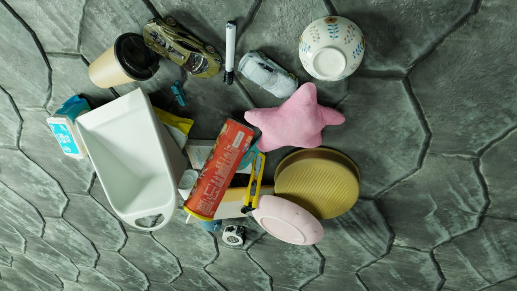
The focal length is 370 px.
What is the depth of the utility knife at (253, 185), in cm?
85.7
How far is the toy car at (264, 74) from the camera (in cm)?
70.1
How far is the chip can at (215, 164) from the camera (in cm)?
78.5
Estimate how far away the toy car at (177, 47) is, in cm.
70.2
